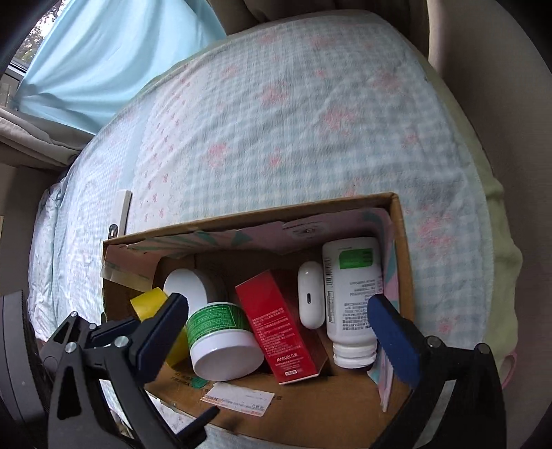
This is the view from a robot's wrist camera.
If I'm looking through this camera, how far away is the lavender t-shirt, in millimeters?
I can't see the lavender t-shirt here.
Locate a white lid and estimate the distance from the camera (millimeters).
221,335, 160 mm
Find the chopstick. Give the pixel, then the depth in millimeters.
I'd need a view that shows the chopstick, and this one doesn't.
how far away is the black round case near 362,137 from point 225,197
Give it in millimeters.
There isn't a black round case in this view.
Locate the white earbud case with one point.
311,297
